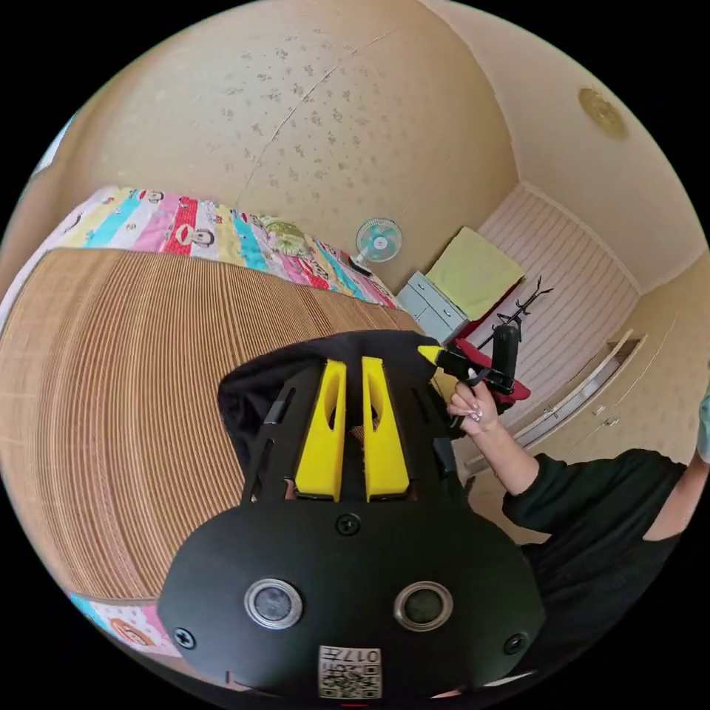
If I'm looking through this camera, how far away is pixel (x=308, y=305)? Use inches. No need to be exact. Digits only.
32

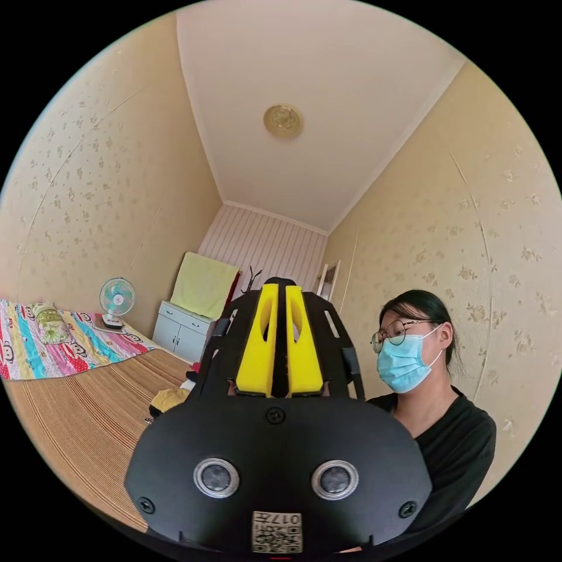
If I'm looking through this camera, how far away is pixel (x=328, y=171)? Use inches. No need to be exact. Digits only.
76

